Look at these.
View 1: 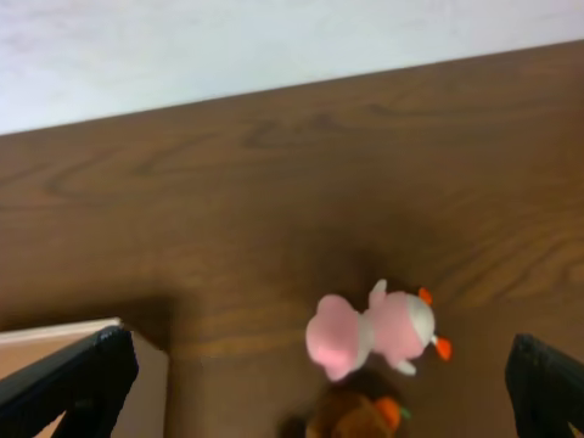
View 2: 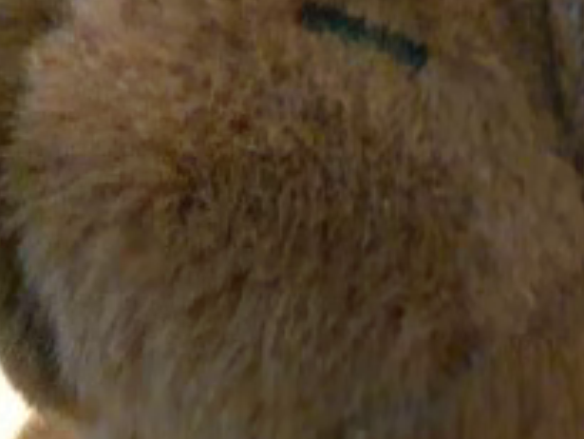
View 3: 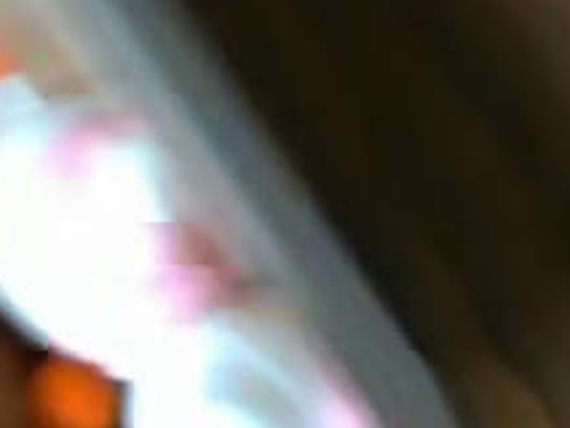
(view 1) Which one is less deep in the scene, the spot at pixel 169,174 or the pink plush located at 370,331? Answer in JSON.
{"value": "pink plush located at 370,331"}
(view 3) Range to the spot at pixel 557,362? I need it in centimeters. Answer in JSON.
{"value_cm": 21.7}
